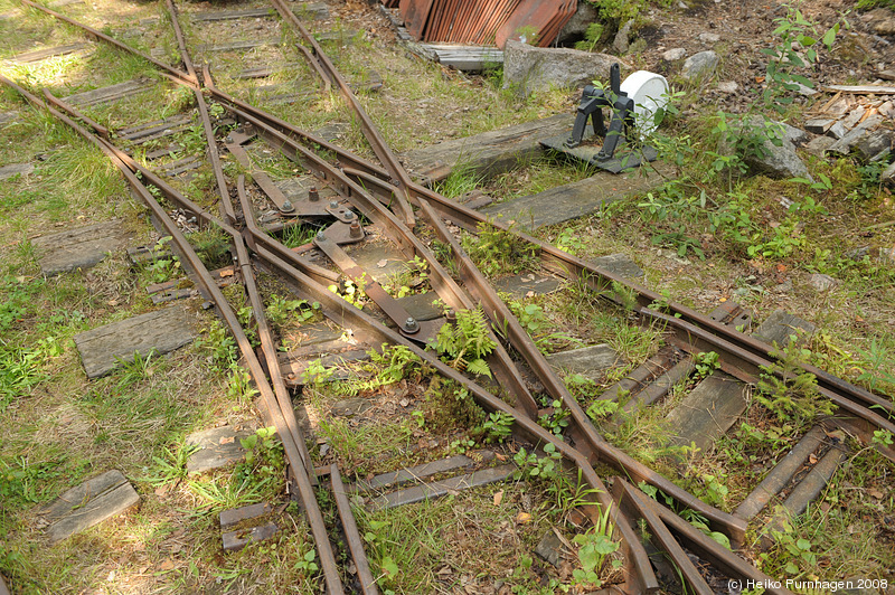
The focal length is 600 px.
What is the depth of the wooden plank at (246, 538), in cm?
320.7
